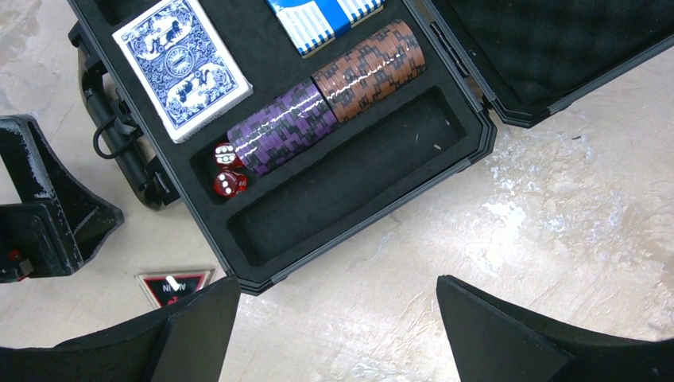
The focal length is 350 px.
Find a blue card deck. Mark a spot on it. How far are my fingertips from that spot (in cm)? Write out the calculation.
Where the fingertips would meet: at (337, 280), depth ≈ 14.6 cm
Blue card deck: at (188, 72), depth ≈ 23.9 cm
Forward = object depth - fingertip depth = 23.9 - 14.6 = 9.3 cm
Right of the fingertips ≈ -10.5 cm
Down from the fingertips ≈ -12.2 cm
Straight-line distance = √(forward² + right² + down²) = √(9.3² + (-10.5)² + (-12.2)²) = 18.6 cm
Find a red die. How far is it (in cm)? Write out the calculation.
Location: (230, 186)
Edge pixels: (215, 179), (245, 189)
Apparent span = √((245 - 215)² + (189 - 179)²) = 32 px
True span ≈ 2.2 cm
Depth = focal length × true span / apparent span = 350 × 2.2 / 32 = 24.1 cm
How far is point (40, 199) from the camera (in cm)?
20.9
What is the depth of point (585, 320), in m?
0.27
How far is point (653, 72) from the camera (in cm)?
26.3
